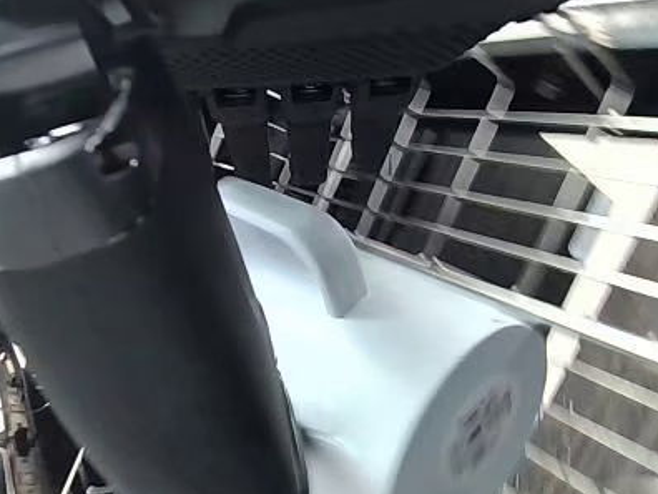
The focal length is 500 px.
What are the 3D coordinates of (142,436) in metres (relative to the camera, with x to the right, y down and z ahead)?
(-0.026, 0.026, 0.066)

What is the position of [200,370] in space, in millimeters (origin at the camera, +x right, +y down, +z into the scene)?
(-17, 16, 63)

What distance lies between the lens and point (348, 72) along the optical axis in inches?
3.23

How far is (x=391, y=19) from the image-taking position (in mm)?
64

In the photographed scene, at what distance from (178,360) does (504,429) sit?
4.39 inches

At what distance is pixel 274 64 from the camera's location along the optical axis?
0.077 meters

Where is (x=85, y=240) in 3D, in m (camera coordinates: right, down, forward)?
(-0.025, -0.001, 0.048)

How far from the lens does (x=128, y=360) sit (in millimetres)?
58

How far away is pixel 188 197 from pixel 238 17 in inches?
0.83

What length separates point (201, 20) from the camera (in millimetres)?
55

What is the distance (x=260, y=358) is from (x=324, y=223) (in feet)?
0.208

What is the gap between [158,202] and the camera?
51mm

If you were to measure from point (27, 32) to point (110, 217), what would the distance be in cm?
1.9

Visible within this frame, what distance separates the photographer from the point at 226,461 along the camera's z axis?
0.074 meters

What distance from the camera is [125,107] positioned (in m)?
0.048

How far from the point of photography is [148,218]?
51 millimetres

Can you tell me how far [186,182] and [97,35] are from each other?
17 millimetres
